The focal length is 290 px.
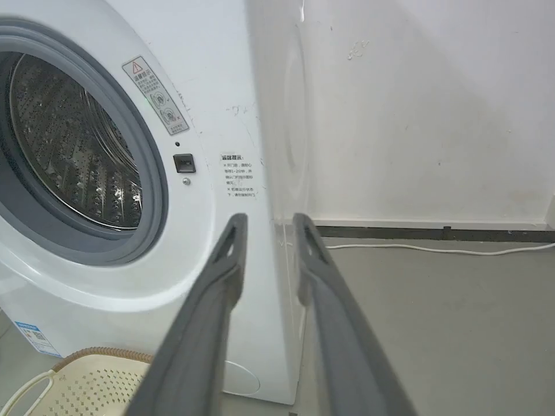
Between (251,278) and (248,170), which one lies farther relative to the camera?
(251,278)

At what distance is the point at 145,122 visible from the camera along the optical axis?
294 millimetres

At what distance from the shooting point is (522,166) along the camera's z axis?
0.734 meters

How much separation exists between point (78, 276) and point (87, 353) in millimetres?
143

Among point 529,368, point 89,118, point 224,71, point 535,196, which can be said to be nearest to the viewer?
point 224,71

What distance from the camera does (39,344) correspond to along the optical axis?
598 mm

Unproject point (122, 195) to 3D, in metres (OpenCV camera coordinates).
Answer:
(-0.287, -0.023, 0.506)

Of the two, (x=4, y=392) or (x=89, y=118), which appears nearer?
(x=89, y=118)

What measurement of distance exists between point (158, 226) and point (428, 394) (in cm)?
56.3

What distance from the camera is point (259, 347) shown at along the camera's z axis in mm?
423

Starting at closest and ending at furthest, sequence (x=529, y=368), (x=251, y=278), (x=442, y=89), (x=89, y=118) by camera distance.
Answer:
(x=251, y=278)
(x=89, y=118)
(x=529, y=368)
(x=442, y=89)

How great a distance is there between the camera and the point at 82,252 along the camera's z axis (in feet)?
1.397

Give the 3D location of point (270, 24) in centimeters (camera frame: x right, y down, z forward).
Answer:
(-0.7, -17.7, 26.8)

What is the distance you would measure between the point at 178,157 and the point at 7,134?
0.356m

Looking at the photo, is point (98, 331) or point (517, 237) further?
point (517, 237)

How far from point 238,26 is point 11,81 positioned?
1.344 feet

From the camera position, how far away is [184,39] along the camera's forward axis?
0.228 m

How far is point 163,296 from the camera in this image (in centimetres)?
42.3

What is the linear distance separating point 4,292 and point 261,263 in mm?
545

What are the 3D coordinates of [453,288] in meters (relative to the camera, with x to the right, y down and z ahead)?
(0.439, 0.201, 0.723)

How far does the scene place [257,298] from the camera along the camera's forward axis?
368 mm

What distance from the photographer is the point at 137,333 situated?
18.66 inches

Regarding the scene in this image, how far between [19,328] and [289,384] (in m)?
0.597
